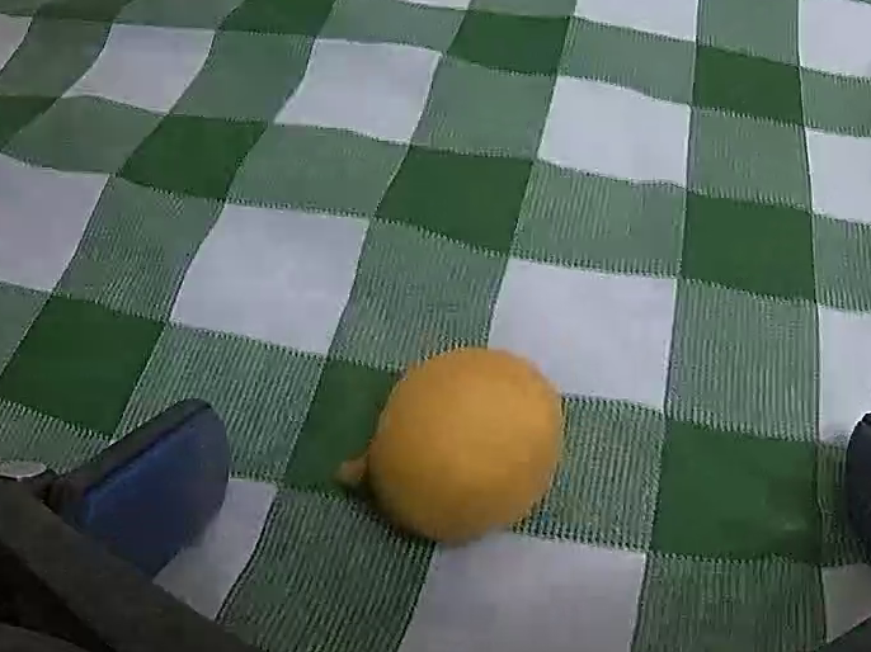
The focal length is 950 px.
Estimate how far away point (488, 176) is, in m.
0.20
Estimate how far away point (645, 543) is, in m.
0.13
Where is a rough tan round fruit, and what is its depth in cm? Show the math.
Pixel: (469, 442)
Edges: (412, 533), (520, 358)
Size in the image = √((520 − 412)² + (533 − 358)²) = 206 px
Real size ≈ 3.0 cm
Distance from the camera = focal length × real size ÷ size in the image = 950 × 3.0 ÷ 206 = 13.8 cm
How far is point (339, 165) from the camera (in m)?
0.20
